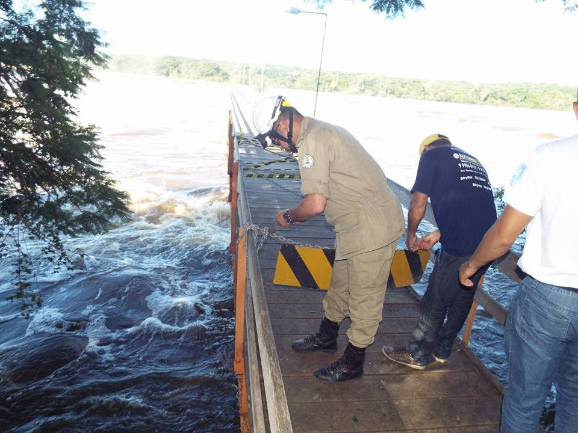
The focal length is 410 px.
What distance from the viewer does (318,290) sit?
13.8 ft

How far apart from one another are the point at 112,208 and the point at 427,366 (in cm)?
362

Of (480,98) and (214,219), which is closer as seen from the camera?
(214,219)

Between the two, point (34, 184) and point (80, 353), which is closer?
point (34, 184)

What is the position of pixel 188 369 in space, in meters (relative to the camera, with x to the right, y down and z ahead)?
(-1.25, 1.91, 5.08)

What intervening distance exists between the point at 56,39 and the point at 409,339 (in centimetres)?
428

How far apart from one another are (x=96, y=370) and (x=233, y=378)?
175 cm

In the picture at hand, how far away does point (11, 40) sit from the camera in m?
3.68

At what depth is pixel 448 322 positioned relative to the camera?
9.89ft

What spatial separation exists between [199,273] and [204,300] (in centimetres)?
108

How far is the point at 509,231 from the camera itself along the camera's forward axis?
1.74 meters

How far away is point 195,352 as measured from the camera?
543 cm

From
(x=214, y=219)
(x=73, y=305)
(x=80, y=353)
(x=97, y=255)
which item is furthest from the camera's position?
(x=214, y=219)

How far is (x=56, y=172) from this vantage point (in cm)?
410

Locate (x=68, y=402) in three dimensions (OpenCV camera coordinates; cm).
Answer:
(-246, 208, 454)

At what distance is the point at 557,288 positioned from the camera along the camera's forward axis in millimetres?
1710

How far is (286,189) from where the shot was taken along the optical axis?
261 inches

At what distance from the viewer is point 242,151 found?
1109 cm

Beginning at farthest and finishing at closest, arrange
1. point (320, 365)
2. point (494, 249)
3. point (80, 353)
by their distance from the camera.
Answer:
point (80, 353) → point (320, 365) → point (494, 249)

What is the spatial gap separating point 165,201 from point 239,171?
603cm

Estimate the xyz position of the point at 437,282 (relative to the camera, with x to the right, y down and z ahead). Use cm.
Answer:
(105, 47, 288)

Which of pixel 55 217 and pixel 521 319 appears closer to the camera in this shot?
pixel 521 319

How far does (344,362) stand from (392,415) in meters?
0.44
